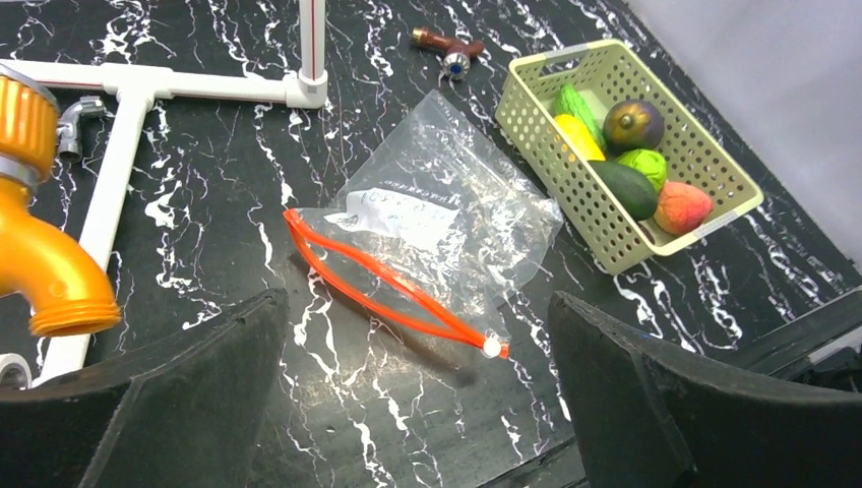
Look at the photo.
distance left right from fingers to the bag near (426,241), in mm?
Answer: right 5
Side offset from my fingertips to the avocado near (629,185), in mm?
Answer: right 228
In this image, how far are the gripper's fingertips from the orange tap near (49,269), in mm? Number only.
Answer: 106
If the hand keeps moving straight where it points, how far until the fingertips are level with the avocado near (629,185), in mm? Number only.
Answer: 277
Advance the TCP 84 millimeters along its approach direction: would it remain short of the bag?
Answer: yes
